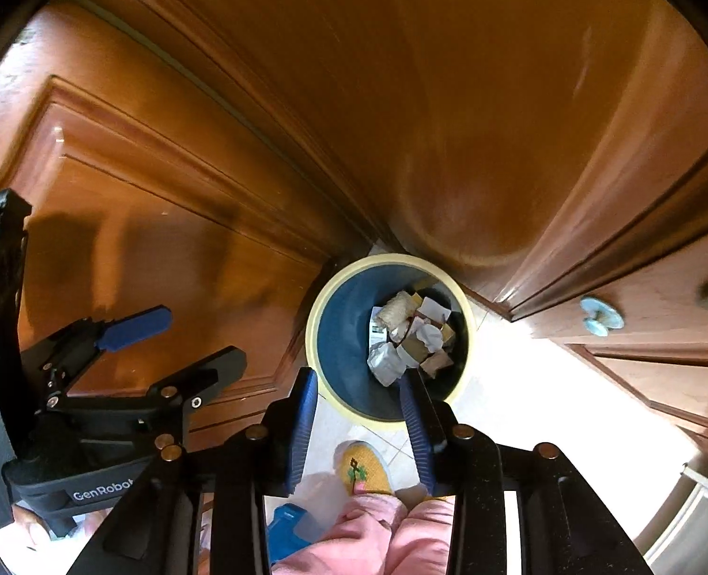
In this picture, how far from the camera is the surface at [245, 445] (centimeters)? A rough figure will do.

7

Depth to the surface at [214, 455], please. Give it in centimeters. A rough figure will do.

7

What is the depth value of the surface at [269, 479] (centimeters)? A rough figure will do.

6

